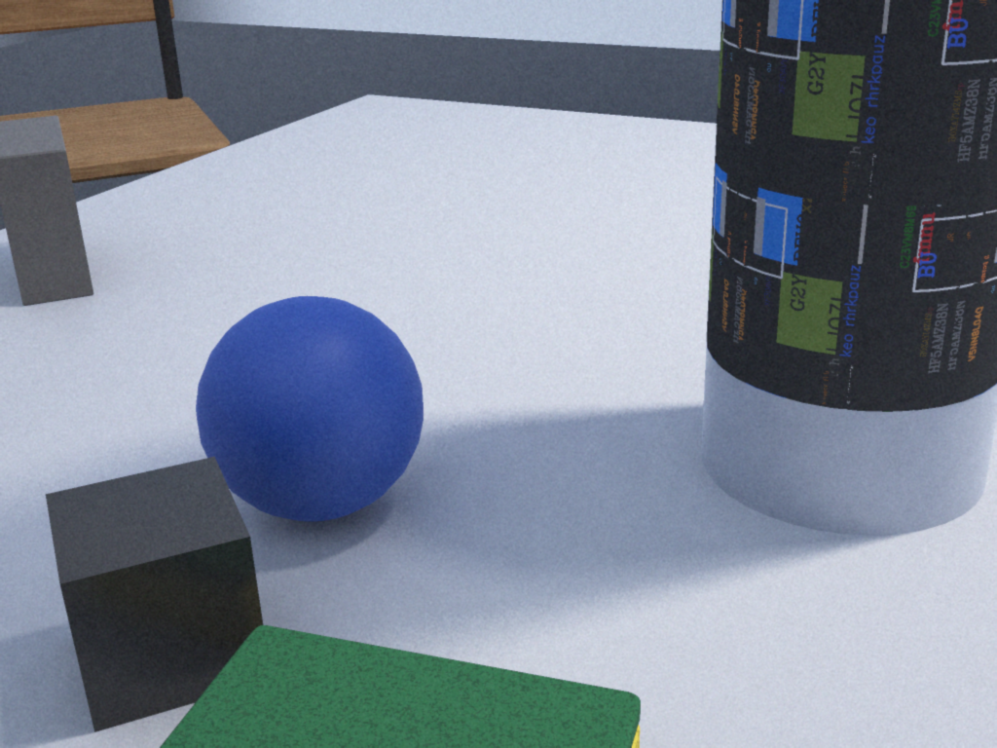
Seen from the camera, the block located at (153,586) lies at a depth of 26.4 centimeters.
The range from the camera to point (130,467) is 38.6 centimeters.
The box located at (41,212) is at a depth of 50.9 centimeters.
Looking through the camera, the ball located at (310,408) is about 31.4 centimeters away.
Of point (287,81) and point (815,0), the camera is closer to point (815,0).
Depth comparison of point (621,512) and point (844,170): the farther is point (621,512).
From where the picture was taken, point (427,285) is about 52.9 centimeters away.
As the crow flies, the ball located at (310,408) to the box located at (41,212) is 25.8 centimeters.
